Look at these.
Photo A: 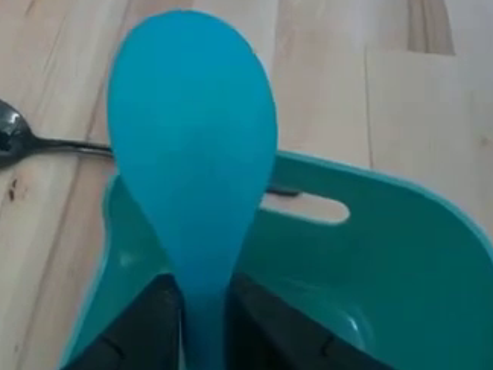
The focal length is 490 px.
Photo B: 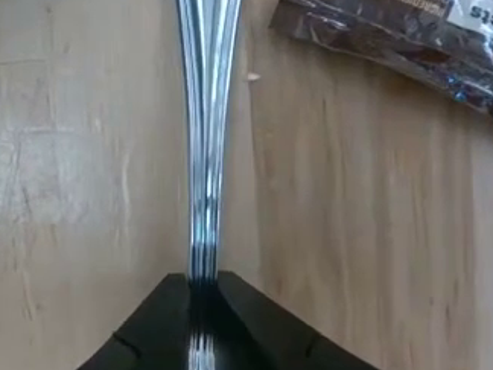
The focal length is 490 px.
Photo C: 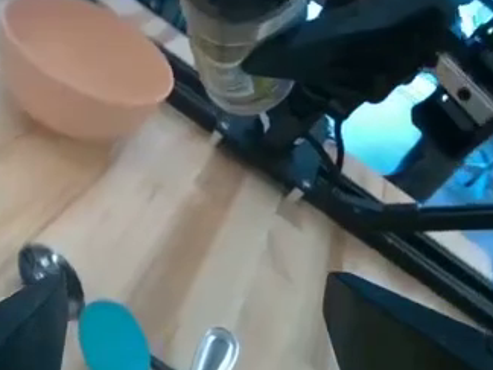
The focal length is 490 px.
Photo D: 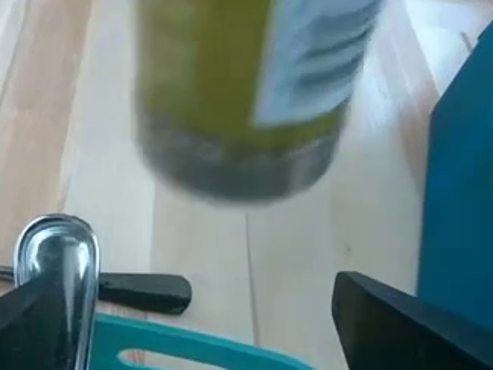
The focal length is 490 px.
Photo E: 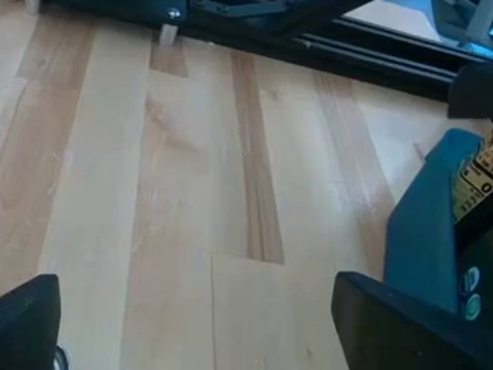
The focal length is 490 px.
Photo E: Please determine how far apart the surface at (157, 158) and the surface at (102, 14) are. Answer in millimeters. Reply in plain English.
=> The distance separating the surface at (157, 158) and the surface at (102, 14) is roughly 146 millimeters.
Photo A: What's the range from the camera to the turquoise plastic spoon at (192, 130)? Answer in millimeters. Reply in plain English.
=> The picture puts the turquoise plastic spoon at (192, 130) at a depth of 102 millimeters.
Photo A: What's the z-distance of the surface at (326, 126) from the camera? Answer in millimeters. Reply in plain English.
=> The surface at (326, 126) sits 229 millimeters from the camera.
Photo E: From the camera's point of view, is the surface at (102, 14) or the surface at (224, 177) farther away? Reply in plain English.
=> Of the pair the surface at (224, 177) and the surface at (102, 14), the one farther out is the surface at (102, 14).
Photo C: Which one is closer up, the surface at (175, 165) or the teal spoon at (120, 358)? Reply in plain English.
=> Looking at the surface at (175, 165) and the teal spoon at (120, 358), what sits nearer the lens is the teal spoon at (120, 358).
